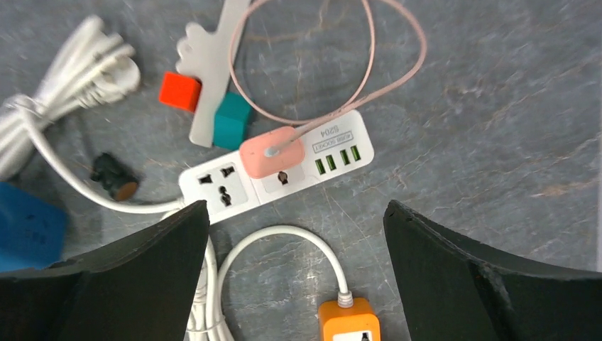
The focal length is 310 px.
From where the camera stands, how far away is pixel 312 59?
0.912ft

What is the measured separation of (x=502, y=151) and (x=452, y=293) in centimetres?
26.4

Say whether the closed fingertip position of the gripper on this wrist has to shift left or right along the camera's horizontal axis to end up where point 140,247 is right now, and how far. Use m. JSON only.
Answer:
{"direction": "left", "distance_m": 0.044}

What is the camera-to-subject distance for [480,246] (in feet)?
0.295

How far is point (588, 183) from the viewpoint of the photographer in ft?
0.977

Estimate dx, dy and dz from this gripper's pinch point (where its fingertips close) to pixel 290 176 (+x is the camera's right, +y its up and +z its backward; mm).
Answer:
(-6, 13, -100)

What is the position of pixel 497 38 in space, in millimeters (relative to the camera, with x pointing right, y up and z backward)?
(186, 126, -287)

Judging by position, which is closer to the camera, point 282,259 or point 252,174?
point 252,174

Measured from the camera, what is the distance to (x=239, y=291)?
28.3 centimetres

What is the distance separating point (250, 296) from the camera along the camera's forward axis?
28.4cm

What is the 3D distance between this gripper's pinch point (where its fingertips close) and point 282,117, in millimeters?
146

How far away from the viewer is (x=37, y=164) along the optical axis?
0.269 m

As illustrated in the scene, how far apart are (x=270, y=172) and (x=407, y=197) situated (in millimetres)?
146

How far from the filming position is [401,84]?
283mm

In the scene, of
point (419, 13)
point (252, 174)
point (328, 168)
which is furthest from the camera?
point (419, 13)

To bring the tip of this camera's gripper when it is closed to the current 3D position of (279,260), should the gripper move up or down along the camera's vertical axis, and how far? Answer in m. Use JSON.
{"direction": "down", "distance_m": 0.065}

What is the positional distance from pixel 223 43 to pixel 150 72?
0.231 feet

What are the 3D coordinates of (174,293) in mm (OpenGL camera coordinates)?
(-44, -43, -107)

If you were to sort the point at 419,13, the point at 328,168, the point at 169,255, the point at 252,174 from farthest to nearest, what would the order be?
the point at 419,13 → the point at 328,168 → the point at 252,174 → the point at 169,255

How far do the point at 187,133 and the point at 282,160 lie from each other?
0.115m

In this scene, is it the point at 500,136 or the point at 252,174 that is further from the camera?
the point at 500,136

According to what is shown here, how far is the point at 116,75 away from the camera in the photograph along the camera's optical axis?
0.244m

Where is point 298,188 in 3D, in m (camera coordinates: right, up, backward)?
(-0.001, -0.014, -0.251)

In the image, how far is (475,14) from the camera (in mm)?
285

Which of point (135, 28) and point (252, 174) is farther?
point (135, 28)

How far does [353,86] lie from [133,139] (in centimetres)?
20.5
